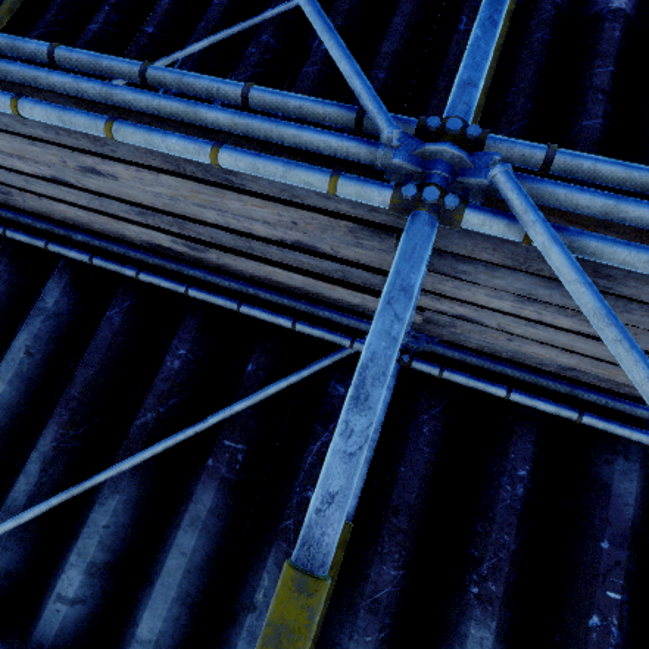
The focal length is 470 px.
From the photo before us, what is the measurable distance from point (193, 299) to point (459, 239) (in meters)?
1.90

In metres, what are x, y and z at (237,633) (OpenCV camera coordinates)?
(-0.43, 1.51, 2.37)

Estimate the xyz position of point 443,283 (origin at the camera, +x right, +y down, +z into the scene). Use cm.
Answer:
(48, -17, 190)

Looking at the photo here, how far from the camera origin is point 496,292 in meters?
1.82

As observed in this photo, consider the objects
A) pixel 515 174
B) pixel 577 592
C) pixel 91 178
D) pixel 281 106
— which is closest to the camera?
pixel 515 174

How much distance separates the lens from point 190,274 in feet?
9.41

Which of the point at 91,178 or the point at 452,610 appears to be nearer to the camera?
the point at 91,178

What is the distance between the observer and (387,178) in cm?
134

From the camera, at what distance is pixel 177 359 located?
283cm

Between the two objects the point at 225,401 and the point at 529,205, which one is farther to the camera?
the point at 225,401

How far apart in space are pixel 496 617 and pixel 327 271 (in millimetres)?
1806

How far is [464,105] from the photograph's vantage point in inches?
49.1

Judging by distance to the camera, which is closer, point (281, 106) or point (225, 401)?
point (281, 106)

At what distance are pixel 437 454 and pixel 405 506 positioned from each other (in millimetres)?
332

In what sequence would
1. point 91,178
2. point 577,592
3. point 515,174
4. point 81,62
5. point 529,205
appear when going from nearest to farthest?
point 529,205
point 515,174
point 81,62
point 91,178
point 577,592

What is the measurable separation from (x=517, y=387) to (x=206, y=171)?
1.98 meters

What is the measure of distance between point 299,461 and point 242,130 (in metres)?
1.83

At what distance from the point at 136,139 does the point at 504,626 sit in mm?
2602

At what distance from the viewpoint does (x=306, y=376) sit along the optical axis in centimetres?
267

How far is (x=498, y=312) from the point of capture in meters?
1.98

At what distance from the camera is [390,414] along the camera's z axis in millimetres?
2746

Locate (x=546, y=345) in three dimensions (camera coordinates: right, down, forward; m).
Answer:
(0.98, 0.08, 2.11)

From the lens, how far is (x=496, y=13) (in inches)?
53.0
